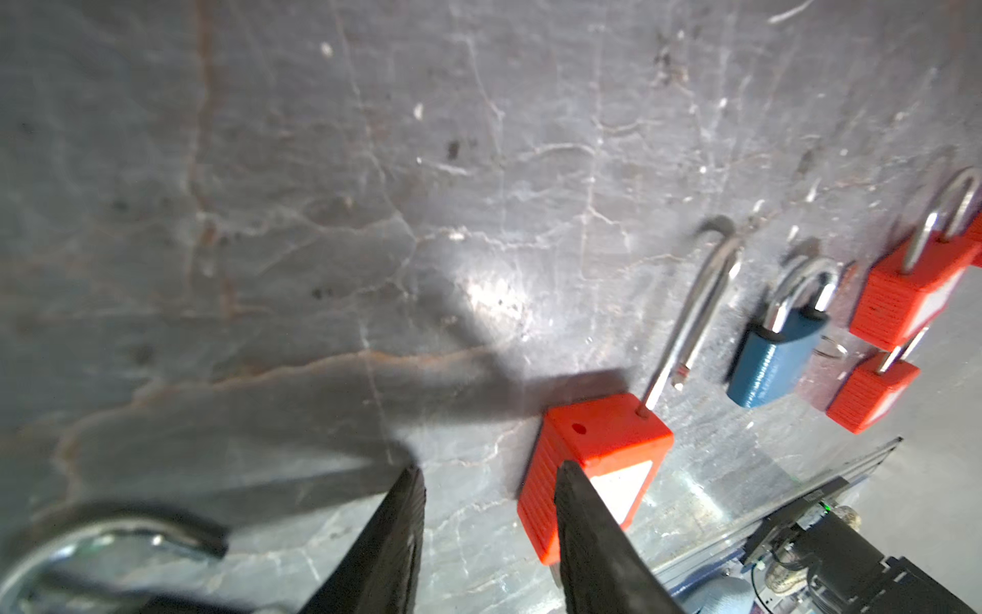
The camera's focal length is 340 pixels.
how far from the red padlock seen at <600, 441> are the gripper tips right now 0.035 m.
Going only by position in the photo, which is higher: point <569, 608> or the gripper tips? The gripper tips.
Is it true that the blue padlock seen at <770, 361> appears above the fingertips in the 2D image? Yes.
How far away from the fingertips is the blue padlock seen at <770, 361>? 0.122 m.
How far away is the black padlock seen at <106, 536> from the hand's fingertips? 0.079 m.
